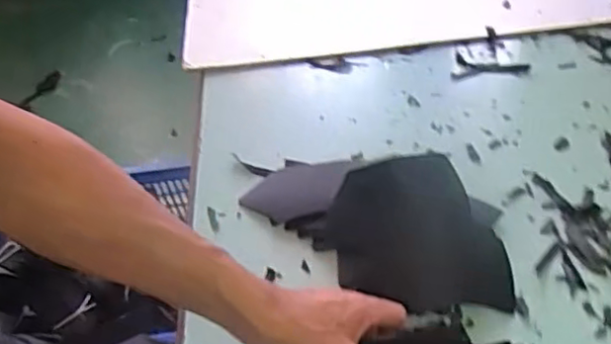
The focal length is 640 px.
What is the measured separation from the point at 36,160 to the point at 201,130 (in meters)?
0.330

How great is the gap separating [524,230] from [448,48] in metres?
0.279

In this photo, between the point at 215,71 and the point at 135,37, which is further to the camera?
the point at 135,37

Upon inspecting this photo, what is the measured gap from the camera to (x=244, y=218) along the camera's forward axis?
0.653 metres

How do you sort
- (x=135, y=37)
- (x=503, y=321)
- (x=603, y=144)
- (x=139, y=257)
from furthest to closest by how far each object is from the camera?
(x=135, y=37)
(x=603, y=144)
(x=503, y=321)
(x=139, y=257)

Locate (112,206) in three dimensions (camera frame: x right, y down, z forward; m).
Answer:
(-0.127, 0.022, 0.418)

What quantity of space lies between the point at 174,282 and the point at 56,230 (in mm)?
84

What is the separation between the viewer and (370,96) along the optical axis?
0.753 m

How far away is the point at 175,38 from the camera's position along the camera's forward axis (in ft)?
7.218

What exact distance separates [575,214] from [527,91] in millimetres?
182

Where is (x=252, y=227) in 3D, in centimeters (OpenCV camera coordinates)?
(-5.4, 5.7, 64.5)

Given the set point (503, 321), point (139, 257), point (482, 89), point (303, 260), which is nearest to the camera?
point (139, 257)

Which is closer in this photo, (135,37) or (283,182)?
(283,182)

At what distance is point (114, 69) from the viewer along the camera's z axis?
89.89 inches

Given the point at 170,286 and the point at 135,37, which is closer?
the point at 170,286

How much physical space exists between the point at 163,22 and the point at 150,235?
1.983m

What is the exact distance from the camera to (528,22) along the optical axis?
31.85 inches

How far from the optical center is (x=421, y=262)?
0.584m

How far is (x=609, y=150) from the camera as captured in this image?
2.190 feet

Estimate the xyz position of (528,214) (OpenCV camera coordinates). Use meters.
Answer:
(0.218, 0.041, 0.622)

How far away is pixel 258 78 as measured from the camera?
2.605 ft

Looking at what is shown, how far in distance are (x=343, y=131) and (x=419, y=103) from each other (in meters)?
0.098

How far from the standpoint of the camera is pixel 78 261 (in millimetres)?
428
